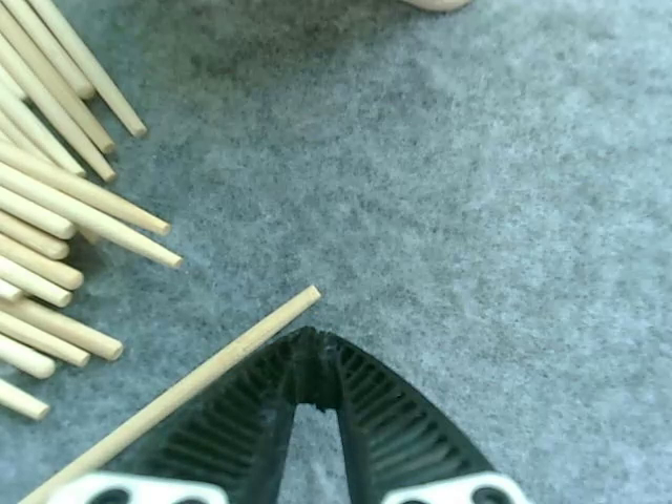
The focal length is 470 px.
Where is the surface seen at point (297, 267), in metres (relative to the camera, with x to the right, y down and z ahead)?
(-0.015, 0.004, 0.142)

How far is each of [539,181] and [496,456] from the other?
0.084 metres

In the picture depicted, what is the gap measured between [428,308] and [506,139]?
0.060 meters

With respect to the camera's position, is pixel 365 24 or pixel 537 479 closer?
pixel 537 479

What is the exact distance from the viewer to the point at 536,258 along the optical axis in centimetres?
14.6

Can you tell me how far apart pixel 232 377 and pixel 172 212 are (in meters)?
0.065

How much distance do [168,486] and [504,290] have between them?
0.107 metres

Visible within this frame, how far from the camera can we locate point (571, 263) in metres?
0.146

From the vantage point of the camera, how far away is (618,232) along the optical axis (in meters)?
0.148

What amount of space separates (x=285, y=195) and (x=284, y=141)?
0.018m

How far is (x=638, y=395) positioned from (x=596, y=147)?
7.7 centimetres

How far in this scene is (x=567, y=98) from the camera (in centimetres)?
15.6

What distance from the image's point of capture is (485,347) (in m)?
0.141

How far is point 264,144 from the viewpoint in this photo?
149 millimetres

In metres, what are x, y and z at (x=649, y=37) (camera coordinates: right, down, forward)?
(0.103, -0.073, 0.161)

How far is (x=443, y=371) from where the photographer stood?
0.456 ft

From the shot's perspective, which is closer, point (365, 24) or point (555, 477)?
point (555, 477)

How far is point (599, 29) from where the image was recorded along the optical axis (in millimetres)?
160

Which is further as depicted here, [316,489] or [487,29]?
[487,29]

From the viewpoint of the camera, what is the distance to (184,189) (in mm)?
145

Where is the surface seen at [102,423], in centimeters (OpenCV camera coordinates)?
(-6.9, 4.8, 13.3)
